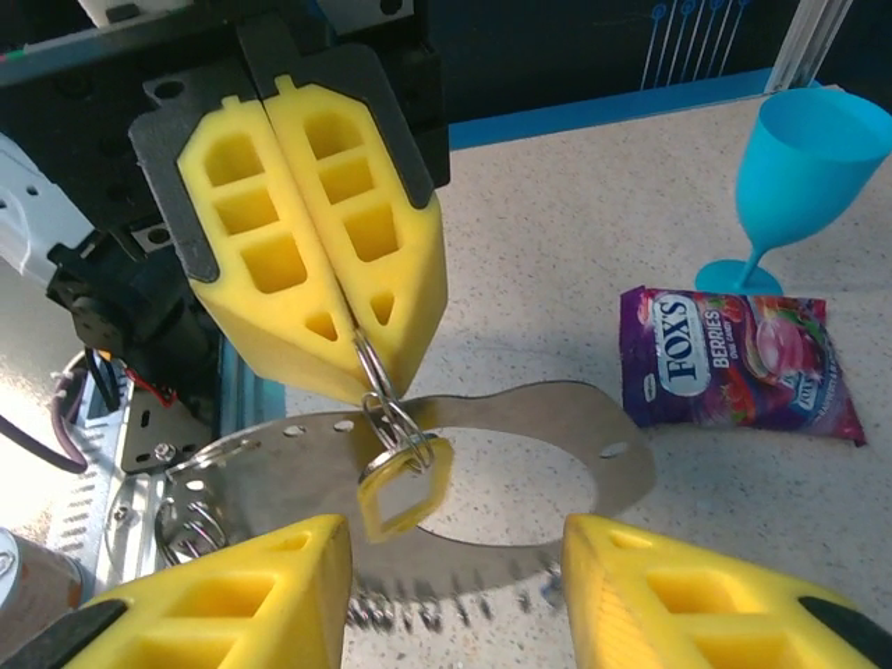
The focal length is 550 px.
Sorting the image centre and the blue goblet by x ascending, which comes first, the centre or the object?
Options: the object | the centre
the centre

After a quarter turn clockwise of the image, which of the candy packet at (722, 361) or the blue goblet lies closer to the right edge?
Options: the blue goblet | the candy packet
the blue goblet

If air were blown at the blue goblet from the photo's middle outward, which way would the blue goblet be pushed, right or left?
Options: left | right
right

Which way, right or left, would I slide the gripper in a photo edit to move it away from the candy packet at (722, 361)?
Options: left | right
left

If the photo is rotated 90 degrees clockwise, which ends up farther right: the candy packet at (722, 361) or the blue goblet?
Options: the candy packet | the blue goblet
the blue goblet

